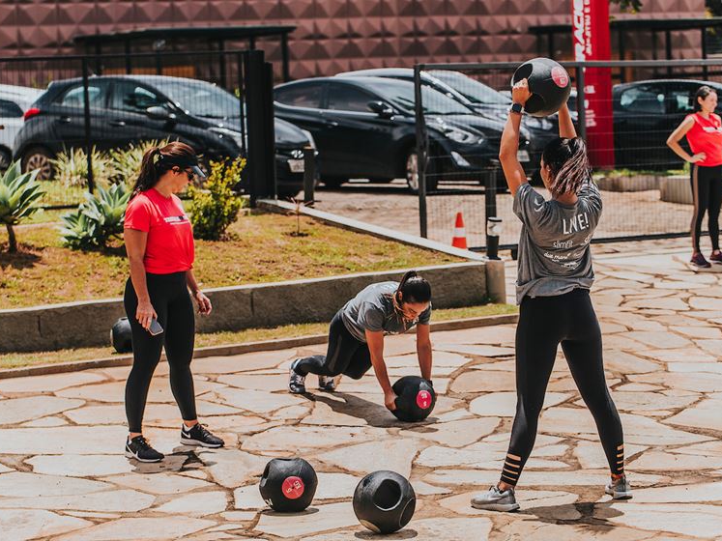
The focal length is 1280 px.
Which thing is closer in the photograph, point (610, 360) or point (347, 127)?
point (610, 360)

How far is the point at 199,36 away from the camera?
29.5 metres

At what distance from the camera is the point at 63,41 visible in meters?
32.1

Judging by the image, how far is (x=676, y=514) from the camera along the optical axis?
5621 millimetres

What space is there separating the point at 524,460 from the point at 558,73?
1779 millimetres

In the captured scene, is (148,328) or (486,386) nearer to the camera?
(148,328)

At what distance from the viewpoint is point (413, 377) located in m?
7.79

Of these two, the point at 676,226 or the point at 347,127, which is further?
the point at 347,127

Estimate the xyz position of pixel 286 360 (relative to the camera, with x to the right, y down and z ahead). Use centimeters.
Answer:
(-57, 69, 973)

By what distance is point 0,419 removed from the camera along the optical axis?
8087mm

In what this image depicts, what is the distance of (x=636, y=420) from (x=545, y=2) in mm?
28147

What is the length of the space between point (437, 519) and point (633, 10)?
25.6 metres

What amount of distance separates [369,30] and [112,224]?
22347 millimetres

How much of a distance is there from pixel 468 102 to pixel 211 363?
27.3ft

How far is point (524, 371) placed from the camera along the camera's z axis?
591 centimetres

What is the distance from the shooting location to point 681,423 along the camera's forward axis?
758 centimetres

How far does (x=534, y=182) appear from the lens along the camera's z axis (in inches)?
701

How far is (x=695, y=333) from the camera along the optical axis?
1010cm

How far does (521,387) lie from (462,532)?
761 millimetres

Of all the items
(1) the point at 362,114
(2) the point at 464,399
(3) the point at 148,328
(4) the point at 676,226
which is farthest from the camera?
(1) the point at 362,114

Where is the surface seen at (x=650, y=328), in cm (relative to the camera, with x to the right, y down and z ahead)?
(234, 47, 1032)

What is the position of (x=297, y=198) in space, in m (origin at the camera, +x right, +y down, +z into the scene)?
(-0.80, -0.91, 16.13)

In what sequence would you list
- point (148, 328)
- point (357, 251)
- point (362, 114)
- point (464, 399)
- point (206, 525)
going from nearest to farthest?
point (206, 525), point (148, 328), point (464, 399), point (357, 251), point (362, 114)
